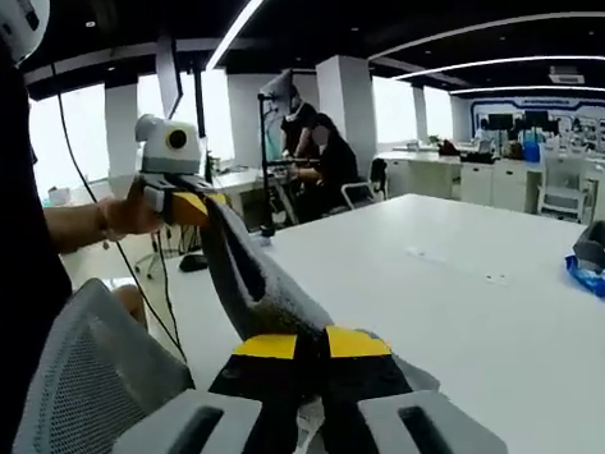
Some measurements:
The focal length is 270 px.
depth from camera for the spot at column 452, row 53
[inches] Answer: 141
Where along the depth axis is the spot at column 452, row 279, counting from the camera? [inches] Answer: 21
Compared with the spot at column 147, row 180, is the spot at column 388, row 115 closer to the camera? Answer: no
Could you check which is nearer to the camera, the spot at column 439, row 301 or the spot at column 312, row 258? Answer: spot at column 439, row 301
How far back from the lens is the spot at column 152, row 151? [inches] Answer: 10
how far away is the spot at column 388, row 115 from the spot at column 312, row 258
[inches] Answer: 207
